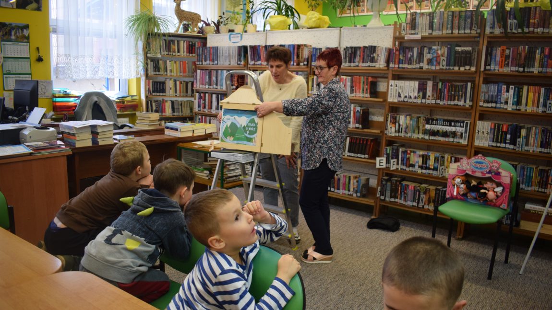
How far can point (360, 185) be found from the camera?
458 cm

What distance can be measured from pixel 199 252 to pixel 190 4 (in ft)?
20.4

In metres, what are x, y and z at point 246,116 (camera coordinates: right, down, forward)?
(-0.22, -0.28, 3.20)

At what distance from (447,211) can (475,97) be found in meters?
1.22

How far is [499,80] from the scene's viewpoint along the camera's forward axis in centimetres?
403

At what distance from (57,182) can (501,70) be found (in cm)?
374

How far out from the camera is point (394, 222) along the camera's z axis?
4160 mm

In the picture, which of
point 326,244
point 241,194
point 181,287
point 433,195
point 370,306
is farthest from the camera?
point 241,194

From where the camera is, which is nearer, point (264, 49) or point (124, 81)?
point (264, 49)

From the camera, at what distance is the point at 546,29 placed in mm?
3537

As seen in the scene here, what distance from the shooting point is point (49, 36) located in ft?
17.9

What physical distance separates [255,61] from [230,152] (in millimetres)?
2368

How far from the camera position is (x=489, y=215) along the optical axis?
3193mm

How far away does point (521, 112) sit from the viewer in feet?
12.2

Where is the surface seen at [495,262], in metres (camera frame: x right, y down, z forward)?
(1.75, 0.86, 3.50)

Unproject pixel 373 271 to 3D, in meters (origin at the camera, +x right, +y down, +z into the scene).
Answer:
(0.72, 0.86, 3.24)

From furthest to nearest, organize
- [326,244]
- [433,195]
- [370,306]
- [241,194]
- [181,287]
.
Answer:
[241,194] > [433,195] > [326,244] > [370,306] > [181,287]

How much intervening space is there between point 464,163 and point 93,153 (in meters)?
3.11

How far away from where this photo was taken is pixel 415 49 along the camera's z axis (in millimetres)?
4113

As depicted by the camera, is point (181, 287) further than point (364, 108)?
No

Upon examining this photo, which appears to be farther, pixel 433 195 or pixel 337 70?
pixel 433 195

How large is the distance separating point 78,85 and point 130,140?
265cm

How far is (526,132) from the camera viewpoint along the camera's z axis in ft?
12.3
